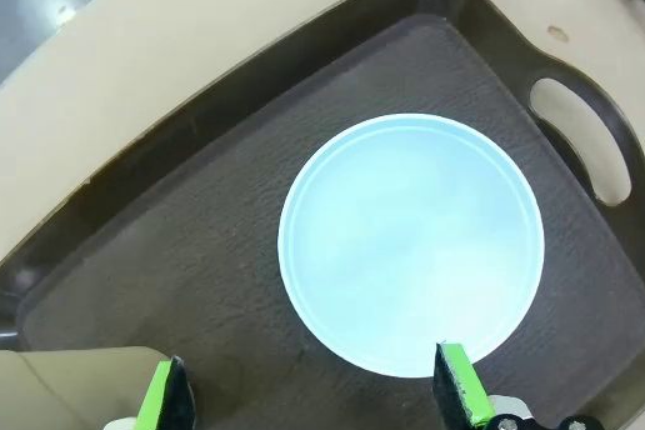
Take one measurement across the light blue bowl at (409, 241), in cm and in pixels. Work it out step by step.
Physical size ≈ 11.3 cm
Opposite edges: (285, 286), (537, 202)
Size in pixels = √((537 - 285)² + (286 - 202)²) = 266 px
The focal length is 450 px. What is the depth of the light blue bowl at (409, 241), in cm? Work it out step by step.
Depth = focal length · physical size / size in pixels = 450 · 11.3 / 266 = 19.1 cm
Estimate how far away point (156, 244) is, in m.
0.25
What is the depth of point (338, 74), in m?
0.26
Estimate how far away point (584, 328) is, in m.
0.23
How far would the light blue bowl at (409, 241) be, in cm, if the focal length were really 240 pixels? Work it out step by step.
Depth = focal length · physical size / size in pixels = 240 · 11.3 / 266 = 10.2 cm
